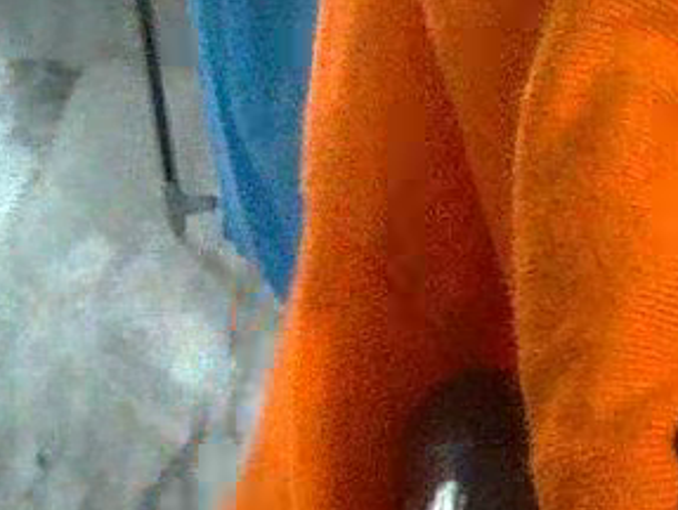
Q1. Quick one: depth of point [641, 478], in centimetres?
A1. 6.0 cm

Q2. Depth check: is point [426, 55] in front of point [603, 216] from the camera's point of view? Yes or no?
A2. no

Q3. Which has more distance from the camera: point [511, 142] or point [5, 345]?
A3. point [5, 345]

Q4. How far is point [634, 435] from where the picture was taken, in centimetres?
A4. 6.0 cm

